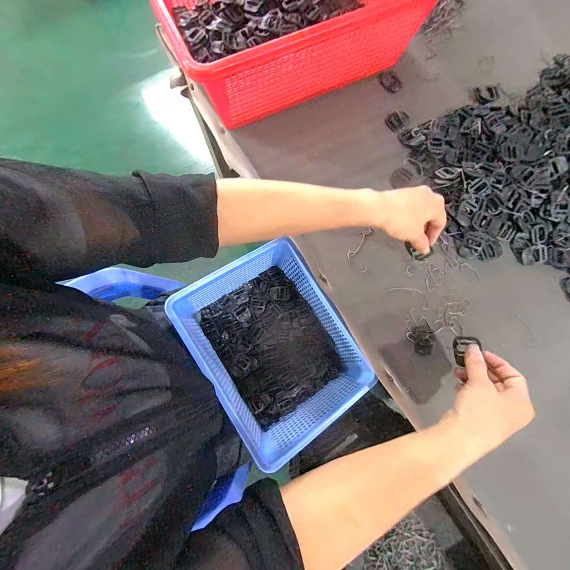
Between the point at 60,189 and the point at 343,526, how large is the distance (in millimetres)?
364

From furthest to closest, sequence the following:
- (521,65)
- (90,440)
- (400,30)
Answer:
1. (521,65)
2. (400,30)
3. (90,440)

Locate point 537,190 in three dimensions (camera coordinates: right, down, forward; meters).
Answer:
(0.395, -0.147, 0.390)

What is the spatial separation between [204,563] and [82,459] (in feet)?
0.420

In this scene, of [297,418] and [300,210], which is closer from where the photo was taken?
[300,210]

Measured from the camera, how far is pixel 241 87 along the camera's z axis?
33.6 cm

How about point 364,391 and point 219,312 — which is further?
point 219,312

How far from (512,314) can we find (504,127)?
12.01 inches

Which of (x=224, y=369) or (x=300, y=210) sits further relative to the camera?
(x=224, y=369)

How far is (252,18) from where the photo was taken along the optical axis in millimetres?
428

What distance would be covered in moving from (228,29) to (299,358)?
58.2cm

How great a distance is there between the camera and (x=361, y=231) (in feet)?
1.272

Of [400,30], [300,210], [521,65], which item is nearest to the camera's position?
[300,210]

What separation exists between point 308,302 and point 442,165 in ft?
1.056

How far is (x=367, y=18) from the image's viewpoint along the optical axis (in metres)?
0.316

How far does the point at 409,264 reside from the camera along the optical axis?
0.379 m

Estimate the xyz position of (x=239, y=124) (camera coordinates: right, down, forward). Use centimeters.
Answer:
(-7.5, -26.5, 41.2)

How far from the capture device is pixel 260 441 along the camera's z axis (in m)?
0.396

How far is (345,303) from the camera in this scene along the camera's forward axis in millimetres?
395

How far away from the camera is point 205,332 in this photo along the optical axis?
46.7 centimetres

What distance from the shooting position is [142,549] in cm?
17.5

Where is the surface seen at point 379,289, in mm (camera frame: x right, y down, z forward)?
(145, 7, 380)

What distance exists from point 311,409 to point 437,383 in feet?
0.679
